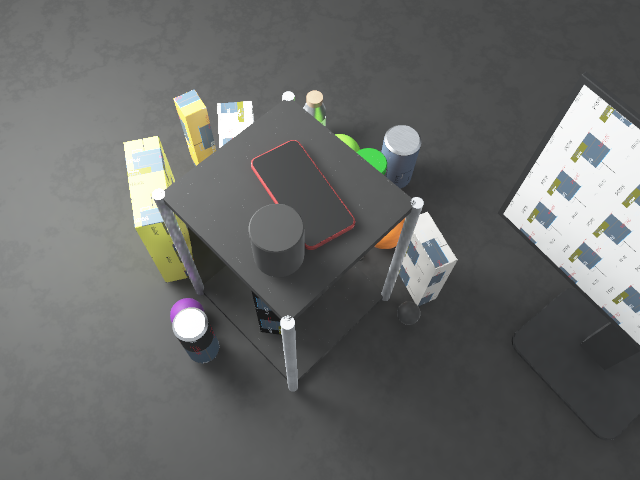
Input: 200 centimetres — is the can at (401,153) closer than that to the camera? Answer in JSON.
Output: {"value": true}
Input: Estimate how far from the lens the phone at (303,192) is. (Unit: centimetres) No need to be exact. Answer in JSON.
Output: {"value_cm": 74}
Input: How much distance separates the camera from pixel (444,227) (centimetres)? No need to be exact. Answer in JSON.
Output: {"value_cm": 111}
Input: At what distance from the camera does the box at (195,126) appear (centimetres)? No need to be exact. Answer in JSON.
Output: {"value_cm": 100}
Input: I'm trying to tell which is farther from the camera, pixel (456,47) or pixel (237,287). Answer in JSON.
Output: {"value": "pixel (456,47)"}
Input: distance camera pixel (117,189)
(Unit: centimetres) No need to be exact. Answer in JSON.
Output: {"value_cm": 113}
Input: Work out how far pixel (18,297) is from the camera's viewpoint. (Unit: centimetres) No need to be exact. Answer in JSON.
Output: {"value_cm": 103}
